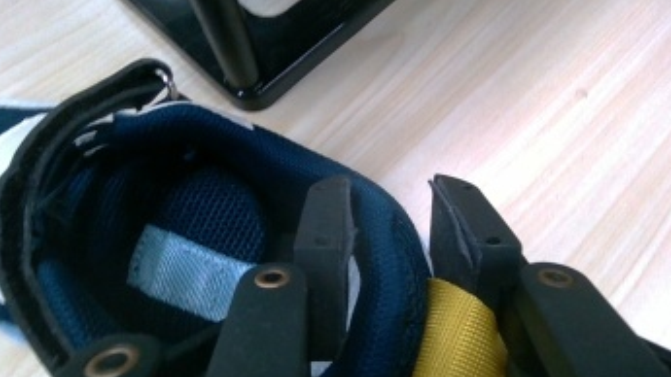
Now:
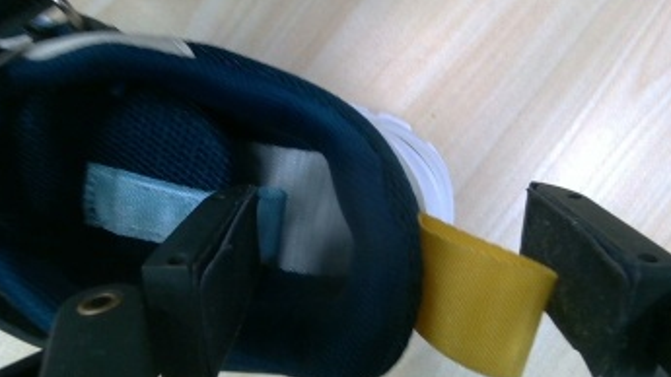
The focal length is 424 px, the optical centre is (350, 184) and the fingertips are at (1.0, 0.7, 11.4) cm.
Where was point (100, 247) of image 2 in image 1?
[132, 308]
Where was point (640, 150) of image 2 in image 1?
out of view
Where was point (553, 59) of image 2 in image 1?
[605, 203]
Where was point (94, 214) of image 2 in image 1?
[136, 274]
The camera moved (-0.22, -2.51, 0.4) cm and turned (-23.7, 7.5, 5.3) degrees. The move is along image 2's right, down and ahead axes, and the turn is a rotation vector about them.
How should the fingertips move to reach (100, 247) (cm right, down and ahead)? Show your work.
Same point in image 1: (132, 308)
Lens distortion: small
With the camera's turn undone = (132, 308) rotated by (23.7, -7.5, -5.3) degrees = (73, 154)
Disparity in y = 154 - 247 = -93 px
Pixels from centre = 154 - 184 = -30 px
Depth = (focal length · move down - pixels from centre · move ahead) / disparity = (424 · (-2.51) - (-30) · 0.4) / (-93) = (-1064.24 - (-12)) / (-93) = -1052.24 / (-93) = 11.3 cm
Right of the camera = (x - centre x) · depth / focal length = (100 - 350) · 11.3 / 424 = -6.7 cm
Down from the camera = (y - centre y) · depth / focal length = (247 - 184) · 11.3 / 424 = 1.7 cm
Offset = (right, down, depth) - fingertips = (-6.7, 1.7, 11.3) - (1.0, 0.7, 11.4) = (-7.7, 1.0, -0.1) cm
Would closing now pinch that exact spot? no
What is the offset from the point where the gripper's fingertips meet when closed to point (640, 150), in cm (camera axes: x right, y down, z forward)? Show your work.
Same point in image 1: out of view, so can't triangulate
Depth by eye ≈ 18.9 cm
Right of the camera ≈ 13.1 cm
Down from the camera ≈ -1.6 cm
Offset = (right, down, depth) - fingertips = (13.1, -1.6, 18.9) - (1.0, 0.7, 11.4) = (12.1, -2.3, 7.5) cm
Would closing now pinch that exact spot? no
